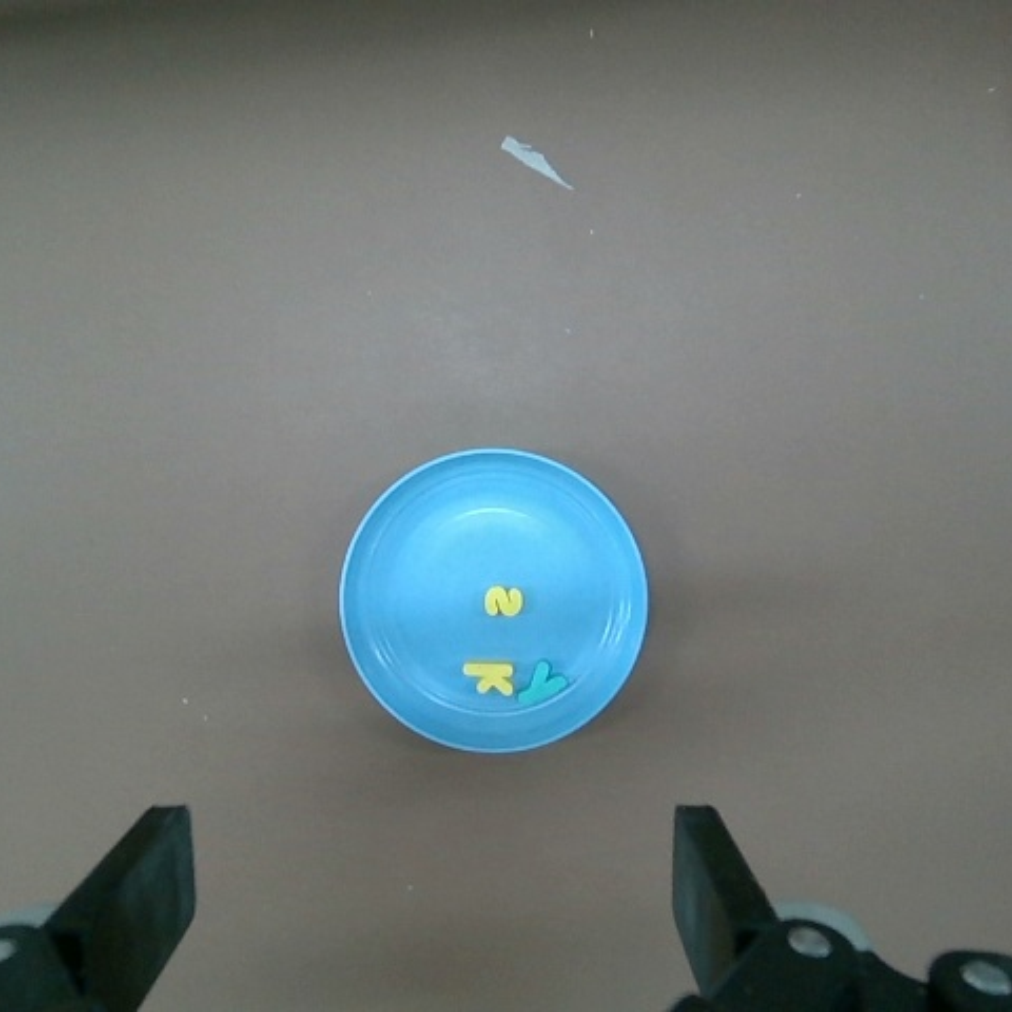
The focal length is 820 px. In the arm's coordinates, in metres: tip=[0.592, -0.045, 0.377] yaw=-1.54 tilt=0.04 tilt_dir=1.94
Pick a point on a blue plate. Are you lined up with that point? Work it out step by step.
Blue plate: pixel (492, 580)
Spot straight below the gripper: (491, 552)
Offset right in the image ≈ -0.001 m
Offset up in the image ≈ -0.019 m
Image right, in the arm's axes = (cos(yaw), sin(yaw)) = (cos(-1.54), sin(-1.54)) = (0.031, -1.000)
Image up, in the arm's axes = (-sin(yaw), cos(yaw)) = (1.000, 0.031)
Move = offset right · image right + offset up · image up = -0.001 · (0.031, -1.000) + (-0.019) · (1.000, 0.031) = (-0.019, 0.000) m
New position = tip + move = (0.592, -0.045) + (-0.019, 0.000) = (0.573, -0.045) m
Length of the move = √((-0.019)² + 0.000²) = 0.019 m
Lined up (within 0.02 m)? 0.019 < 0.02, so yes
